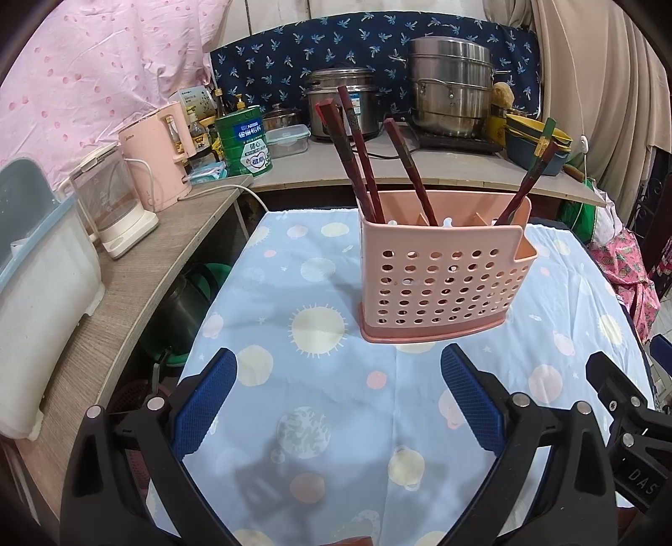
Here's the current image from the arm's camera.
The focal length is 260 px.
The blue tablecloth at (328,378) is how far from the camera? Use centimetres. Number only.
24.5

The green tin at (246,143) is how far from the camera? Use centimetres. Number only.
56.7

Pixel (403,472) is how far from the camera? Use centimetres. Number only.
16.9

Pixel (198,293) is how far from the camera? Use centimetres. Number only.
57.7

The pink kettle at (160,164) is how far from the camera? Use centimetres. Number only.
46.5

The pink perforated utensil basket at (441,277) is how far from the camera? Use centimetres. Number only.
20.8

